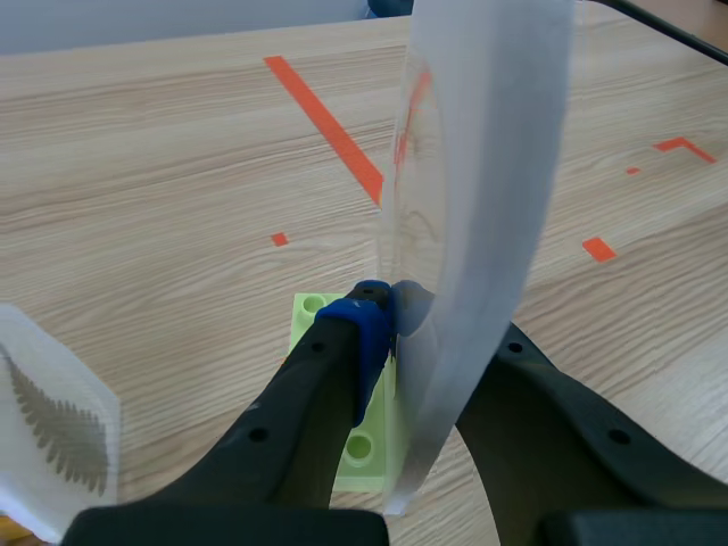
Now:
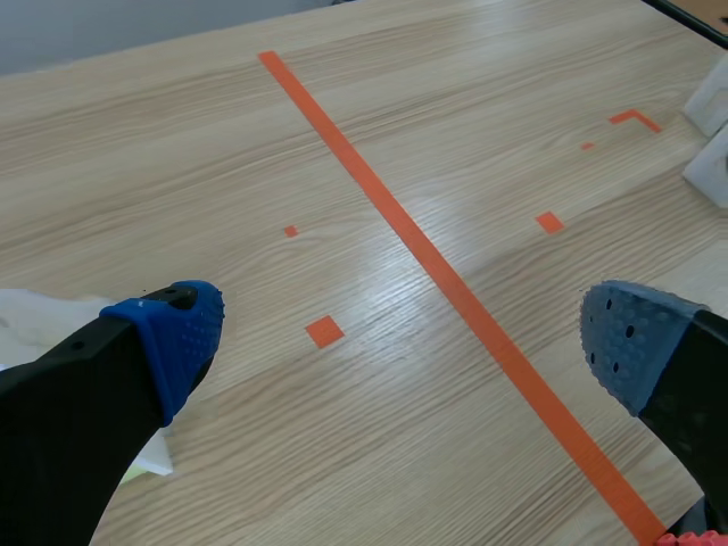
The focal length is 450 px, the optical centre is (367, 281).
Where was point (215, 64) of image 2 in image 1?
[215, 64]
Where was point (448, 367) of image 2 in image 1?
hidden
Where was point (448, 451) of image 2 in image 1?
out of view
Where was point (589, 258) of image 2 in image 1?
[649, 294]
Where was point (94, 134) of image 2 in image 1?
[63, 121]
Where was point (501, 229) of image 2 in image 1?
[538, 253]
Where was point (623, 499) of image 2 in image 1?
out of view
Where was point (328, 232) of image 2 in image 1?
[326, 243]
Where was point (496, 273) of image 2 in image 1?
[535, 305]
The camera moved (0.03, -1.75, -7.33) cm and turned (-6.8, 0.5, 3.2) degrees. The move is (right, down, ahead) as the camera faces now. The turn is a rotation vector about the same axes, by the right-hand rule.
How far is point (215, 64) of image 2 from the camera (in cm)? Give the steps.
Same point in image 1: (215, 64)
Lens distortion: small
Corrected for the turn = (215, 64) rotated by (6.8, -0.5, -3.2) degrees = (186, 3)
Parallax in y = 3 − 64 = -61 px
Pixels from centre = 3 − 281 = -278 px
Depth = (focal length × move down − pixels from centre × move ahead) / parallax = (450 × (-1.75) − (-278) × (-7.33)) / (-61) = (-787.5 − 2037.74) / (-61) = -2825.24 / (-61) = 46.3 cm
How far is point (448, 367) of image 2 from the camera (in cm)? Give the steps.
Same point in image 1: hidden, so can't triangulate
Depth by eye ≈ 30.0 cm
